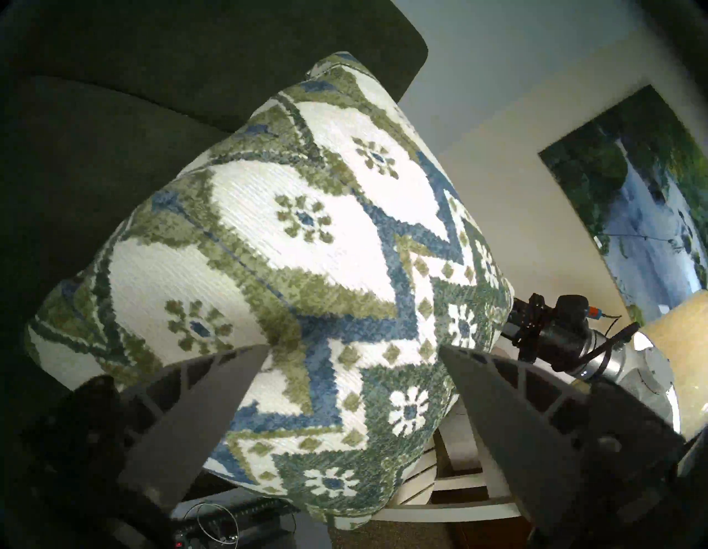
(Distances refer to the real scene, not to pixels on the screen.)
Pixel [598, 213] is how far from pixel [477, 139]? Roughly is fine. About 30 inches.
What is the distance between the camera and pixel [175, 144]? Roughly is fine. About 16 inches.
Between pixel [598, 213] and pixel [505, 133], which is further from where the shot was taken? Pixel [505, 133].
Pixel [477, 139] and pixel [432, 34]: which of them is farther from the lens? Pixel [477, 139].
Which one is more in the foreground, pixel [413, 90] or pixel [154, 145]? Pixel [154, 145].
